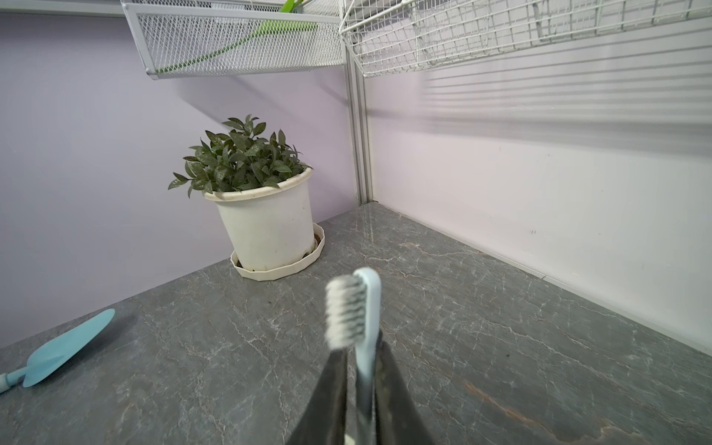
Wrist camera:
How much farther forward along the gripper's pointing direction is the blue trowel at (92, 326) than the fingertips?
16.5 cm
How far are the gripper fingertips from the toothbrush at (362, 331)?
3.2 cm
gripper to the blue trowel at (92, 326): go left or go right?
left
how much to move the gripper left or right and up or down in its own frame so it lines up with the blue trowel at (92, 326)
34.7 cm left / 17.7 cm down
